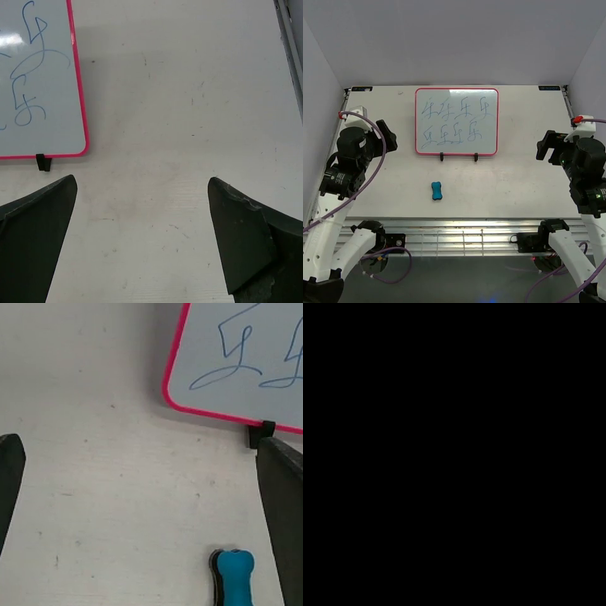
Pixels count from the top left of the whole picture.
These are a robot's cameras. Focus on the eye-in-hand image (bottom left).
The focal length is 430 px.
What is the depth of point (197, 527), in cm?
41.8
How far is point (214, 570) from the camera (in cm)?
40.2
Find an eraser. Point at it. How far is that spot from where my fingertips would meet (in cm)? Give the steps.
Where the fingertips would meet: at (137, 445), depth ≈ 14.9 cm
Eraser: at (234, 592), depth ≈ 39.0 cm
Ahead = object depth - fingertip depth = 39.0 - 14.9 = 24.1 cm
Right of the fingertips ≈ 8.0 cm
Down from the fingertips ≈ 16.2 cm
Distance = sqrt(ahead^2 + right^2 + down^2) = sqrt(24.1^2 + 8.0^2 + 16.2^2) = 30.1 cm
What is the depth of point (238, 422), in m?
0.433
